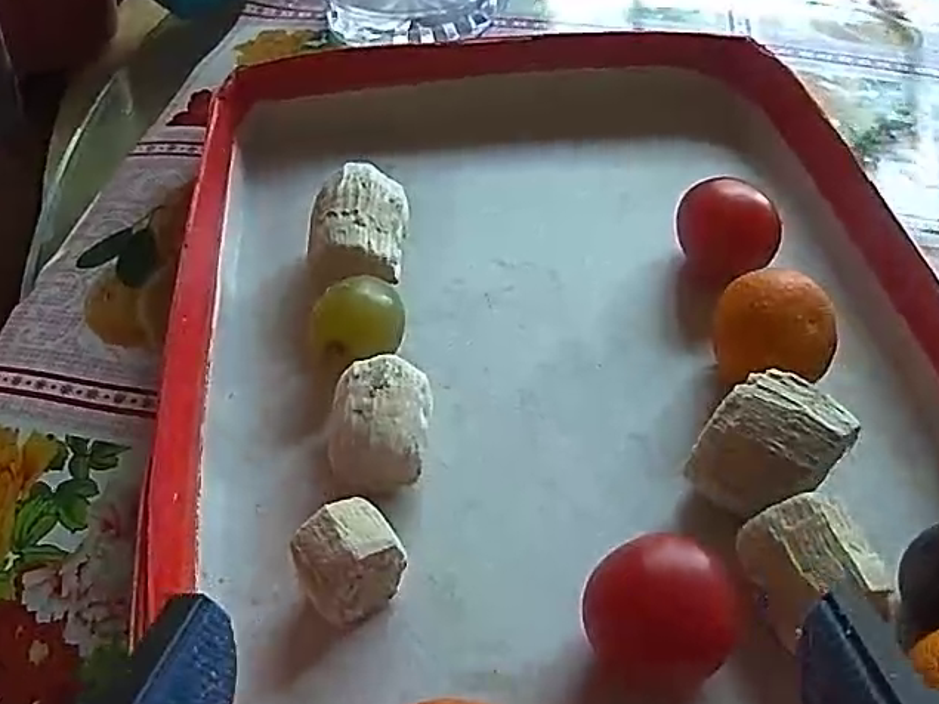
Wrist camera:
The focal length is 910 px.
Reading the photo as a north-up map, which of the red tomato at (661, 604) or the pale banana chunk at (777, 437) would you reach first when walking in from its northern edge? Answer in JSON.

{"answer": "the pale banana chunk"}

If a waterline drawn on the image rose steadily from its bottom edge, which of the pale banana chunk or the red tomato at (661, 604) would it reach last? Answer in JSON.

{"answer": "the pale banana chunk"}

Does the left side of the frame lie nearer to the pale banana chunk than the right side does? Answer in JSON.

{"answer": "no"}

